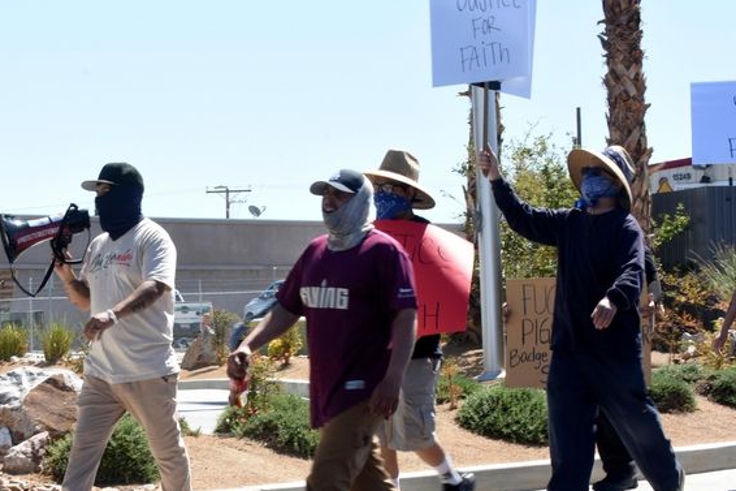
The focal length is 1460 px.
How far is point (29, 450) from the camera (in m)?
9.64
